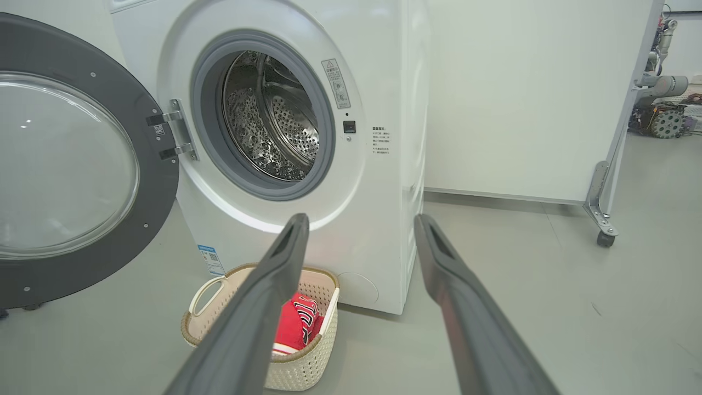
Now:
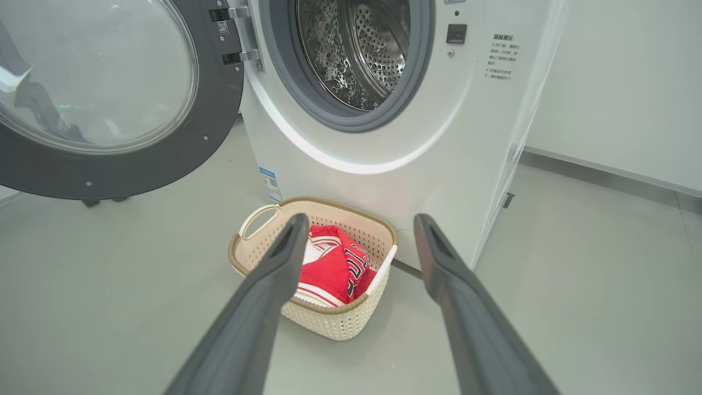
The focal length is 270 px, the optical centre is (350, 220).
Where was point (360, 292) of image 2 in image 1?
[314, 336]
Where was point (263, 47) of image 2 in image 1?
[196, 140]
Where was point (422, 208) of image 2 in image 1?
[351, 255]
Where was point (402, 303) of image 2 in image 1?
[354, 340]
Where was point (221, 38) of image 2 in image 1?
[158, 138]
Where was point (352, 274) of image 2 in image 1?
[305, 322]
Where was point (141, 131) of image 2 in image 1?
[84, 228]
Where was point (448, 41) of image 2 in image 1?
[345, 131]
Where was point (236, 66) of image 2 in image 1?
[172, 159]
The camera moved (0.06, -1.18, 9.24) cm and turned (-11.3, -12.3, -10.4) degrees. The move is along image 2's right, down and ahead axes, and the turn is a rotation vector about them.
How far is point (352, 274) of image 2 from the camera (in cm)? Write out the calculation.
In image 1: (305, 322)
Lens distortion: small
Without the rotation = (305, 322) rotated by (11.3, 12.3, 10.4) degrees = (352, 260)
Disparity in y = 260 − 274 = -14 px
Pixels from centre = 260 − 220 = 40 px
Depth = (focal length × move down − pixels from centre × move ahead) ÷ disparity = (270 × (-1.18) − 40 × 9.24) ÷ (-14) = (-318.6 − 369.6) ÷ (-14) = -688.2 ÷ (-14) = 49.2 cm
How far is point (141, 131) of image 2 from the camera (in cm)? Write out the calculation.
In image 1: (84, 228)
Lens distortion: too large to triangulate
Depth ≈ 43.2 cm
